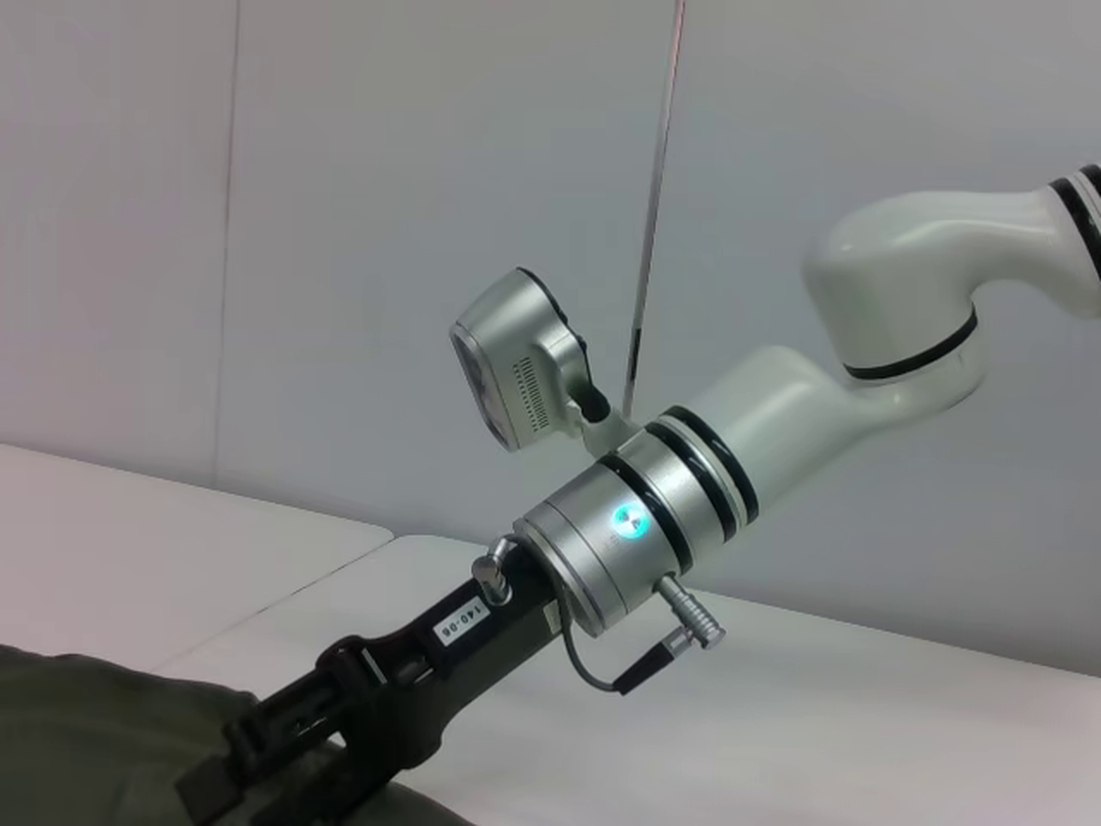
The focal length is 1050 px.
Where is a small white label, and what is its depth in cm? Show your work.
Pixel: (451, 625)
Edges: (439, 637), (483, 604)
Apparent span = √((483 − 439)² + (637 − 604)²) = 55 px
Physical span ≈ 2.3 cm
Distance = focal length × physical span ÷ apparent span = 1050 × 2.3 ÷ 55 = 43.9 cm
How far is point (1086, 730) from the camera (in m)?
0.65
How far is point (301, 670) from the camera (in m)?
0.61
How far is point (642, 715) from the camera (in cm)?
60.1
